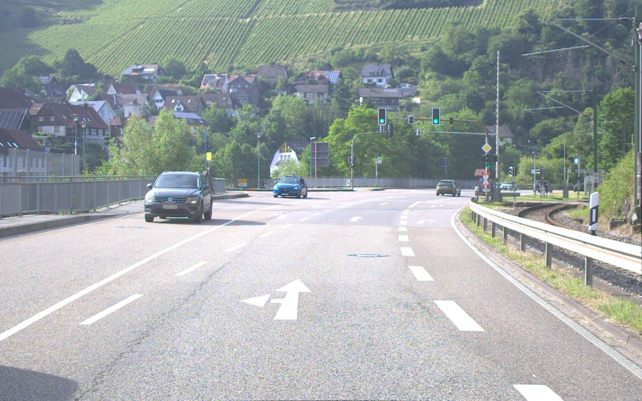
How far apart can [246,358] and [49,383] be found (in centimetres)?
198

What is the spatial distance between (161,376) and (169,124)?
5674cm

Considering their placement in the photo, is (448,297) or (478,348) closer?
(478,348)

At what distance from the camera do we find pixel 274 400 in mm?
8026

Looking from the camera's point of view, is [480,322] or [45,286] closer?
[480,322]

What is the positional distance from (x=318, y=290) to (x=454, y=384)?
7.32 meters

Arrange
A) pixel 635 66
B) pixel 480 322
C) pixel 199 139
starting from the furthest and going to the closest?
pixel 199 139 → pixel 635 66 → pixel 480 322

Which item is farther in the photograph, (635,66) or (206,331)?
(635,66)

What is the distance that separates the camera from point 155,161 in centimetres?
6385

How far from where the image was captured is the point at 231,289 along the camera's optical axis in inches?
625

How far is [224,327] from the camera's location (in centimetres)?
1188

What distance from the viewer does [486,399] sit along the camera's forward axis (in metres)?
8.19

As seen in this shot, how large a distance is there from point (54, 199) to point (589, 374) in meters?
30.0

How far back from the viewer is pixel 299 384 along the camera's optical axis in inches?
340

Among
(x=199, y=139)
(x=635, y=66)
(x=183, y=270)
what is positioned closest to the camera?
(x=183, y=270)

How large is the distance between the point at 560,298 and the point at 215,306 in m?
4.93

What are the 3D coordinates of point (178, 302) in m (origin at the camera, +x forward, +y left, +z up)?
(14.09, 1.73, -1.30)

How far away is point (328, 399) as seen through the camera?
26.6ft

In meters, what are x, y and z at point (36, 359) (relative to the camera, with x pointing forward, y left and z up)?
(9.59, 2.36, -1.36)

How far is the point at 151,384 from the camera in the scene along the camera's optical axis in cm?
863

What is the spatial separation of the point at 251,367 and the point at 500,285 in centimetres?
869

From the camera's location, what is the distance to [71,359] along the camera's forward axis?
953 centimetres

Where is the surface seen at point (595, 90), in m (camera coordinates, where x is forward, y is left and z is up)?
(69.53, -16.77, 6.40)
